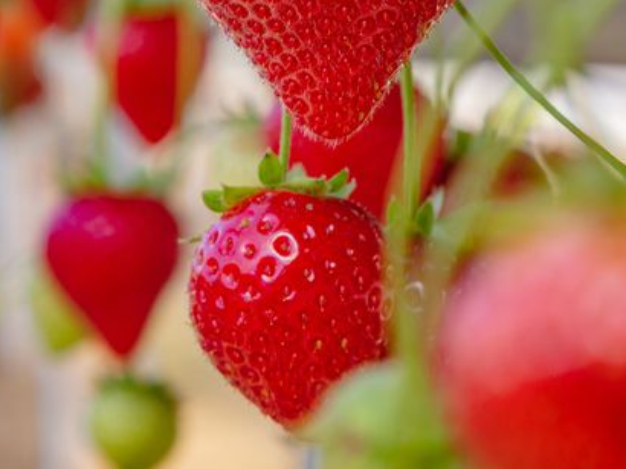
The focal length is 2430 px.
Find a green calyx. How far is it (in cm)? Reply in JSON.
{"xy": [278, 184], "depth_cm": 32.1}
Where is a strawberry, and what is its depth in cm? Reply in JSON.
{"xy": [290, 297], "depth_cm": 30.7}
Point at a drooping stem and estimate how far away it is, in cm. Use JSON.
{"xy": [409, 144], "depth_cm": 28.8}
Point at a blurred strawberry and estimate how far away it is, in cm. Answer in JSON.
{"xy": [370, 150], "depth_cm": 34.5}
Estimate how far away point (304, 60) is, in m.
0.300
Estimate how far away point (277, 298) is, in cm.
30.6
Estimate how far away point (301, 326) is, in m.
0.304
